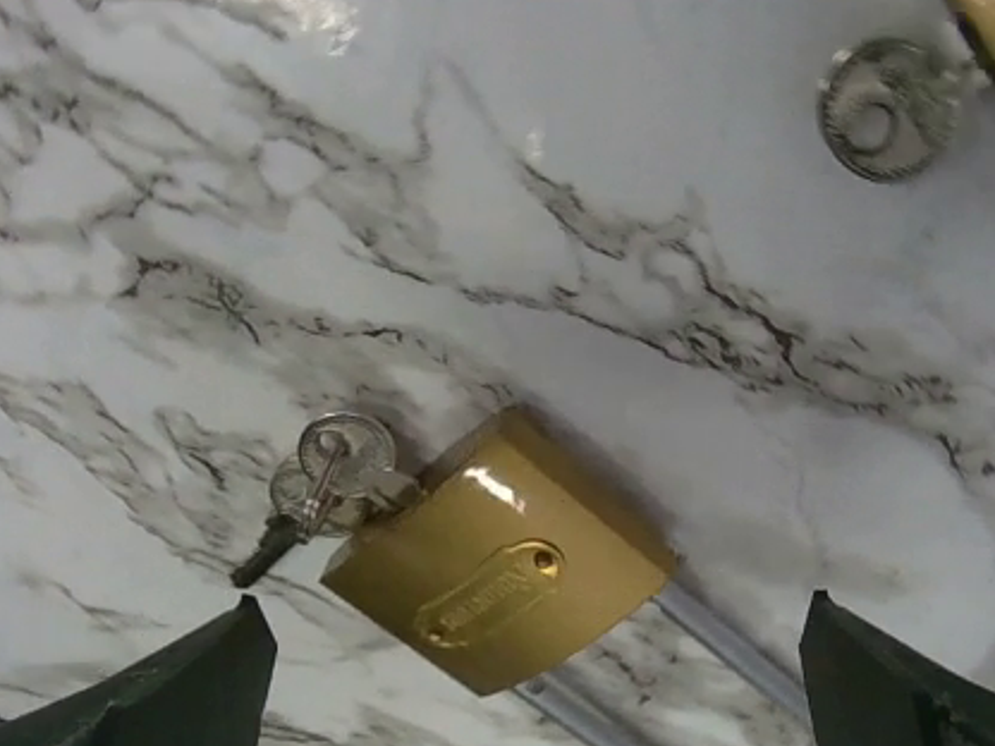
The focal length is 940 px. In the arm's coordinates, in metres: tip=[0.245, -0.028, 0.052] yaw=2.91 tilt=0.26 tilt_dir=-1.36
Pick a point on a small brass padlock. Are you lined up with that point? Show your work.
Small brass padlock: at (520, 558)
Where the gripper would land: (554, 522)
Gap right in the picture ~ -0.006 m
Gap up in the picture ~ -0.008 m
Picture right, in the arm's axes = (cos(yaw), sin(yaw)) = (cos(2.91), sin(2.91)) = (-0.973, 0.230)
Picture up, in the arm's axes = (-sin(yaw), cos(yaw)) = (-0.230, -0.973)
Move = gap right * picture right + gap up * picture up = -0.006 * (-0.973, 0.230) + (-0.008) * (-0.230, -0.973) = (0.008, 0.006) m
Goal = tip + move = (0.245, -0.028) + (0.008, 0.006) = (0.253, -0.022) m
Distance to move = sqrt(0.008**2 + 0.006**2) = 0.010 m
Lined up (within 0.02 m)? 0.010 < 0.02, so yes
